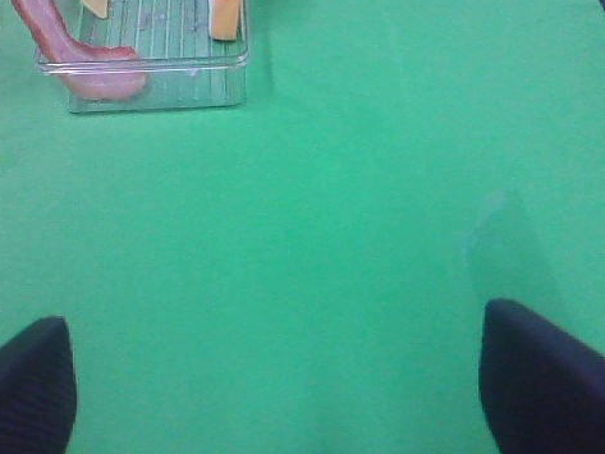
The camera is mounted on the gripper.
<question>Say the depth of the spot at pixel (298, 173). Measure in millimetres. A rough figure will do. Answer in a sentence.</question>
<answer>It's roughly 409 millimetres from the lens.</answer>
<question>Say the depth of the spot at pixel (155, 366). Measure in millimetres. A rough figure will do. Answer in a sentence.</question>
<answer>It's roughly 341 millimetres from the lens.</answer>
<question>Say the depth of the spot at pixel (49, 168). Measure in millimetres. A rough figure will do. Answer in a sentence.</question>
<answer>It's roughly 402 millimetres from the lens.</answer>
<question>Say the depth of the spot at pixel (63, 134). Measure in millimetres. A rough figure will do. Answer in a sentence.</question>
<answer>It's roughly 416 millimetres from the lens.</answer>
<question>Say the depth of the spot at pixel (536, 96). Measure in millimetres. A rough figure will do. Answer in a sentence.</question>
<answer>It's roughly 451 millimetres from the lens.</answer>
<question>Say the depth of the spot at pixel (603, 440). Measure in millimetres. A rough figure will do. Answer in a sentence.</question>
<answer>It's roughly 86 millimetres from the lens.</answer>
